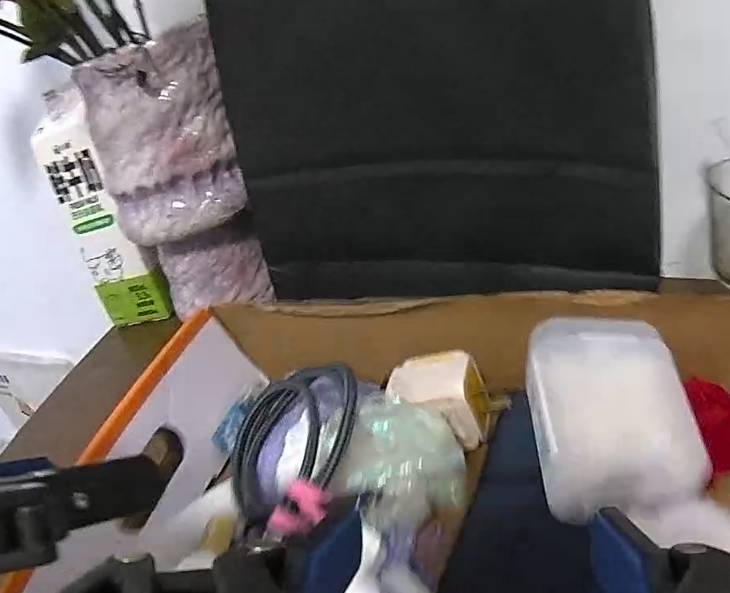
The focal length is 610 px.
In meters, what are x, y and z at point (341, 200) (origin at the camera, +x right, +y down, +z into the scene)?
(-0.015, -0.058, 0.362)

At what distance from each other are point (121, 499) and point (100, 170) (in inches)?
13.31

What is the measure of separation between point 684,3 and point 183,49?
31.6 centimetres

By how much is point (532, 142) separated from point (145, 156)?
25.3 cm

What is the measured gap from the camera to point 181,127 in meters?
0.386

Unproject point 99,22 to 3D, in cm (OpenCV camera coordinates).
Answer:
(-18.4, -18.5, 35.0)

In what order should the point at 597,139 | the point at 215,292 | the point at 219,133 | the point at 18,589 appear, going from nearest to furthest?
the point at 18,589 → the point at 597,139 → the point at 219,133 → the point at 215,292

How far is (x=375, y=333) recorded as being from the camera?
33.4 cm

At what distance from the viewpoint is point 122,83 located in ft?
1.193

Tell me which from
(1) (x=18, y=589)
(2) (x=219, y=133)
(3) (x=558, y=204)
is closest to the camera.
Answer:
(1) (x=18, y=589)

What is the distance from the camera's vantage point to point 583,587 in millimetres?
192

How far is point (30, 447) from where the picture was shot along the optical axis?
0.429 metres

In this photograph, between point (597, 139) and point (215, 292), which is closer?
point (597, 139)

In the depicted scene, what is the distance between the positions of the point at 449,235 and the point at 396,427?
0.426 feet

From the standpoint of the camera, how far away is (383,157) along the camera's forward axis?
337 millimetres

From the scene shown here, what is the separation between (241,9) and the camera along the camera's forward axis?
322 mm

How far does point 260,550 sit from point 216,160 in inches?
13.87

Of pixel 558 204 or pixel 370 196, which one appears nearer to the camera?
pixel 558 204

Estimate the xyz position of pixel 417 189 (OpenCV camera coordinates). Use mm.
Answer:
(28, -60, 338)

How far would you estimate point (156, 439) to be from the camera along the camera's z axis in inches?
12.21

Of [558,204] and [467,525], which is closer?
[467,525]

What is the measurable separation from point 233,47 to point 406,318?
193 mm

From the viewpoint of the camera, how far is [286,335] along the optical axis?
0.359m
